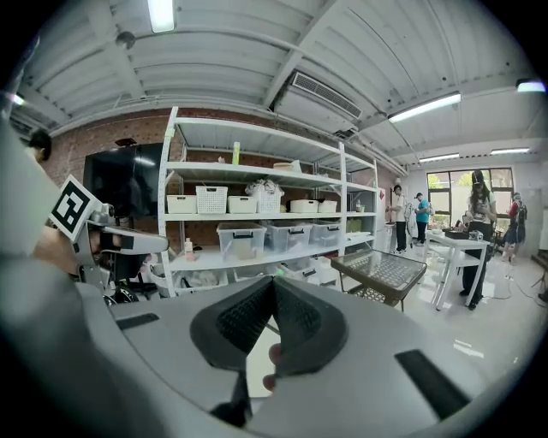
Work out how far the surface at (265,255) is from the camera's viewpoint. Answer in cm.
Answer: 124.9 centimeters.
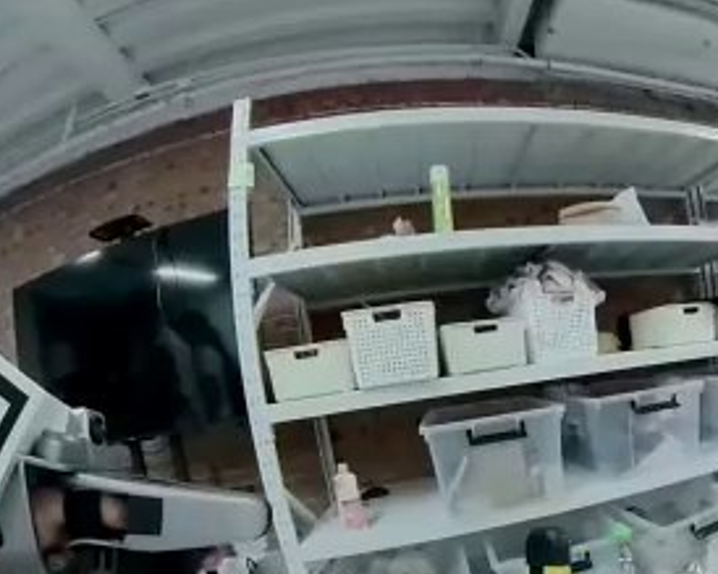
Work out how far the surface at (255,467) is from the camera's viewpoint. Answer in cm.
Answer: 184.2 centimeters.
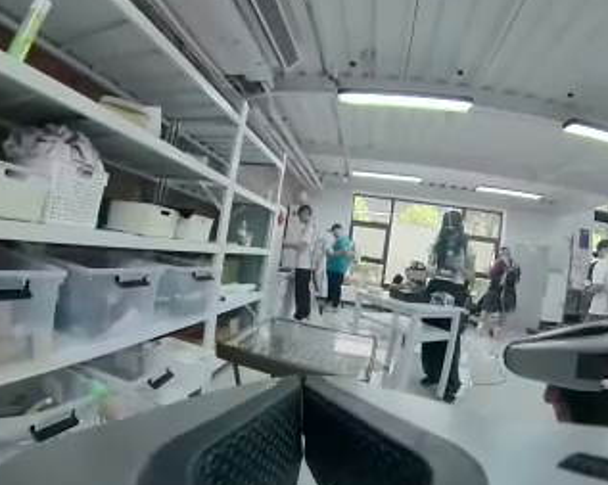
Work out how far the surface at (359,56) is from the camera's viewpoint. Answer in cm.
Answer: 237.6 centimeters.
